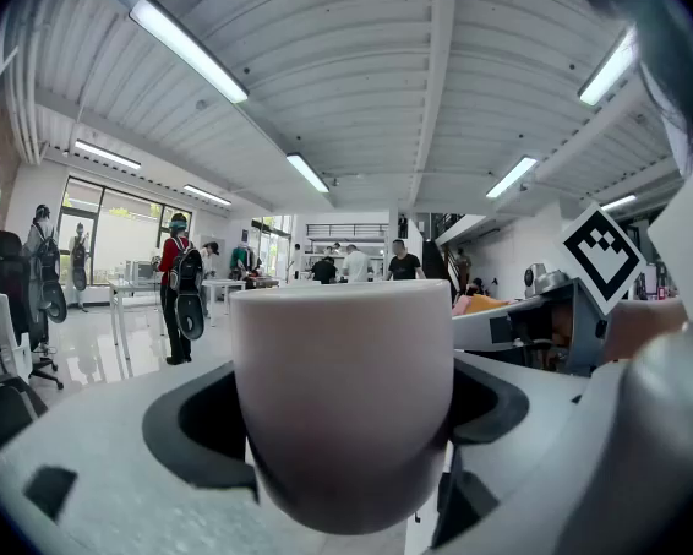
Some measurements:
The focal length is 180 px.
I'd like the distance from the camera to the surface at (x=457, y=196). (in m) about 3.60 m
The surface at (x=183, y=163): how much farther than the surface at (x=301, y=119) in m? about 0.40 m
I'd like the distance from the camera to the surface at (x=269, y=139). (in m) about 1.83 m
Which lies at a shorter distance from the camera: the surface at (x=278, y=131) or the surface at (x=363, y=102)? the surface at (x=363, y=102)
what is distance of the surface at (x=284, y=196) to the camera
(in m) about 4.19 m
